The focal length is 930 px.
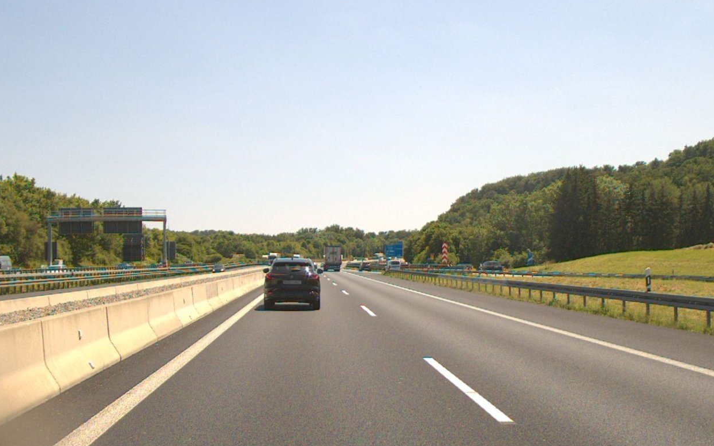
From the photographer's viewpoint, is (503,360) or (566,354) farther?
(566,354)

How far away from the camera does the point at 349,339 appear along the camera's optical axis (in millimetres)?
18054

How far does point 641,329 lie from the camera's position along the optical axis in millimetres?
21549

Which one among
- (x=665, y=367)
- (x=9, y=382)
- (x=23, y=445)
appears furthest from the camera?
(x=665, y=367)

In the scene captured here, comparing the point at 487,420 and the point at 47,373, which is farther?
the point at 47,373

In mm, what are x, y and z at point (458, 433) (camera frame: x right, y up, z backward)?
(907, -1788, -8285)

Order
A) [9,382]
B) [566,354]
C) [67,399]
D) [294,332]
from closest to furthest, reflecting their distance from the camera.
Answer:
[9,382]
[67,399]
[566,354]
[294,332]

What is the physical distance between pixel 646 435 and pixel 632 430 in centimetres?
26

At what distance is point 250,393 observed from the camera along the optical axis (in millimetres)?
10565

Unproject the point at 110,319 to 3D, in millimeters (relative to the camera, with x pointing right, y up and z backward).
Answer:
(-3759, -1404, -14035)

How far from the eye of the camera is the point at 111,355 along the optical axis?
1331 centimetres

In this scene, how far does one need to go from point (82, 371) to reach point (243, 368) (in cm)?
255

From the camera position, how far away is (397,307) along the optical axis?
30.0 m

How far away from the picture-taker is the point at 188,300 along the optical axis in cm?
2261

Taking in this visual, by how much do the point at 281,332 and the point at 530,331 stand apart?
5.56 metres

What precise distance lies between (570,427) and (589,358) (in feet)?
21.3

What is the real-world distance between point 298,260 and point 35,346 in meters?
18.3

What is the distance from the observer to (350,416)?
29.9 ft

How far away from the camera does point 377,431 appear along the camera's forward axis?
27.4ft

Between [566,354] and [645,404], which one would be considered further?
[566,354]

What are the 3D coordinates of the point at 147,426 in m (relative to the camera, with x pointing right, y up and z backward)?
(-1.92, -1.79, -8.44)

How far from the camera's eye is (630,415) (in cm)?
947

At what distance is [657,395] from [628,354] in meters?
5.13
